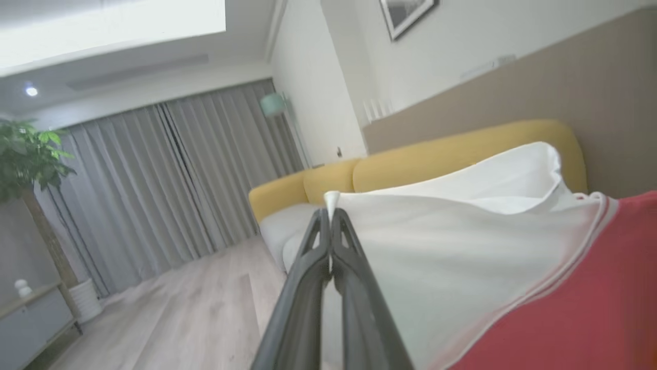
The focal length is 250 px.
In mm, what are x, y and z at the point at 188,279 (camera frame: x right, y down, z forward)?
(-1435, 868, 2540)

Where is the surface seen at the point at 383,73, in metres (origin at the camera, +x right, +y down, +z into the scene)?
(0.412, -0.915, 1.871)

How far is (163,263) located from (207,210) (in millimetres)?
848

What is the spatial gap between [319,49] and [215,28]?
1245 mm

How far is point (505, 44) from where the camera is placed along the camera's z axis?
108.6cm

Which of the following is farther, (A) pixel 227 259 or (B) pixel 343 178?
(A) pixel 227 259

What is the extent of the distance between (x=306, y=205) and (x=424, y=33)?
5.349 feet

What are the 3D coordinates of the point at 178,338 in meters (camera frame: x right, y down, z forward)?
(-0.924, 0.885, 1.503)

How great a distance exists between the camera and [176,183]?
3181mm

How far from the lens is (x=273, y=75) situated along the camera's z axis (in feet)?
11.23

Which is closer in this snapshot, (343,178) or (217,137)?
(343,178)

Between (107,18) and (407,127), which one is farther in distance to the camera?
(107,18)

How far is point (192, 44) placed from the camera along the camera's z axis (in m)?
2.65

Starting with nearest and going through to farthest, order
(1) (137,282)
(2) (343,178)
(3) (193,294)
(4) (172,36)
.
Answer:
(2) (343,178)
(3) (193,294)
(4) (172,36)
(1) (137,282)

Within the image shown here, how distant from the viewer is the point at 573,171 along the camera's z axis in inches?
28.64

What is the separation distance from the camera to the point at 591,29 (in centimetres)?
66.1

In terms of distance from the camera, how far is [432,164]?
3.288 ft

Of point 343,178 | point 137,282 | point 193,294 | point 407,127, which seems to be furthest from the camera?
point 137,282

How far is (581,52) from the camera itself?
0.70 m

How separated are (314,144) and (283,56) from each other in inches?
41.62

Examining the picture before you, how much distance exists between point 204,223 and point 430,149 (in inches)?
122.68

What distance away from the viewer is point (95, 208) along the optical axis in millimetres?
2881

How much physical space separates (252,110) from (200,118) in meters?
0.68
